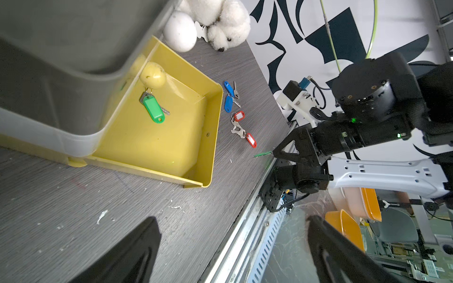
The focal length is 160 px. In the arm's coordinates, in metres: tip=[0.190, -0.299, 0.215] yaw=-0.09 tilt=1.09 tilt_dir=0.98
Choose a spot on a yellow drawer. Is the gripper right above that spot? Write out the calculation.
Yellow drawer: at (152, 147)
Spot straight below the gripper: (138, 217)
Error right in the image ≈ -0.002 m
Error up in the image ≈ 0.101 m
Image right, in the arm's axes = (cos(yaw), sin(yaw)) = (cos(-0.09), sin(-0.09)) = (0.996, -0.090)
Image up, in the arm's axes = (-sin(yaw), cos(yaw)) = (0.090, 0.996)
Move = error right · image right + error up · image up = -0.002 · (0.996, -0.090) + 0.101 · (0.090, 0.996) = (0.007, 0.101) m
Goal = tip + move = (0.190, -0.299) + (0.007, 0.101) = (0.197, -0.198) m
Distance to move = √(0.007² + 0.101²) = 0.101 m
Lined up (within 0.02 m)? 0.101 ≥ 0.02, so no
